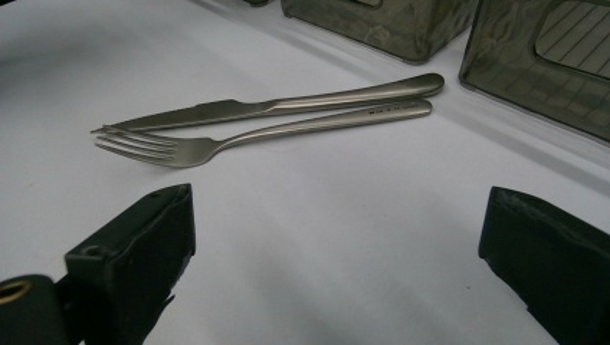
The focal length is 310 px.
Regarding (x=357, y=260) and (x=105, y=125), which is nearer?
(x=357, y=260)

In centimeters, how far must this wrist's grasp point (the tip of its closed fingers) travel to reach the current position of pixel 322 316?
5.2

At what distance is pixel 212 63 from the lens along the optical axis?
0.253m

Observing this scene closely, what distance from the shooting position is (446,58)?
21.5 centimetres

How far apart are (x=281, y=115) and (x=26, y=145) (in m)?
0.184

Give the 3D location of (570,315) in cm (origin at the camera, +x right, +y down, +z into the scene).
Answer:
(5.5, 3.0, 6.5)

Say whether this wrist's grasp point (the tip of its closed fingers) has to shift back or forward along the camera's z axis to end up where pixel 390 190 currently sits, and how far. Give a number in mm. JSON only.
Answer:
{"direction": "forward", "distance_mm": 42}

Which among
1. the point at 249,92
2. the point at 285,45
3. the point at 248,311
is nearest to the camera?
the point at 248,311

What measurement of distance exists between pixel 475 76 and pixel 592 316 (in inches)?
6.25

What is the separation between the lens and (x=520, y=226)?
74mm

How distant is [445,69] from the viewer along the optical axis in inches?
8.15

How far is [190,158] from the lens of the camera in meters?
0.186

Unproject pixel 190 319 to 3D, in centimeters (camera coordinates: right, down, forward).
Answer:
(-4.7, 6.1, 12.9)

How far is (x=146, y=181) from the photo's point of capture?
0.598 ft

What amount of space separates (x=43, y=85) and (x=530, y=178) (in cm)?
36.6

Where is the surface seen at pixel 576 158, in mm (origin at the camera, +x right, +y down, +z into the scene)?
(132, -7, 151)

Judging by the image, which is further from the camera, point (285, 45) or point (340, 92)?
point (285, 45)

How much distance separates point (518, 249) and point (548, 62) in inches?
4.92

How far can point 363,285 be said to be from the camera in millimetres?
128

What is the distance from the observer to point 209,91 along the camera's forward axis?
230 mm

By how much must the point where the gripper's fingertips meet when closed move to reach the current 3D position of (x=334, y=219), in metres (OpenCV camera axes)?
(0.005, 0.016, 0.037)

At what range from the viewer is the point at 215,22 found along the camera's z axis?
30.2 cm

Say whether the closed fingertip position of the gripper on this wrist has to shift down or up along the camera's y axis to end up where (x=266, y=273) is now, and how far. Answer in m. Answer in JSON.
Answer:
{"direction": "down", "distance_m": 0.038}

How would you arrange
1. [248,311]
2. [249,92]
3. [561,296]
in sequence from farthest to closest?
[249,92] → [248,311] → [561,296]

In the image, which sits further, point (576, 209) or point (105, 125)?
point (105, 125)

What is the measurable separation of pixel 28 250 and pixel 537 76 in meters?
0.280

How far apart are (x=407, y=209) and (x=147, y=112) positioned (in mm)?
189
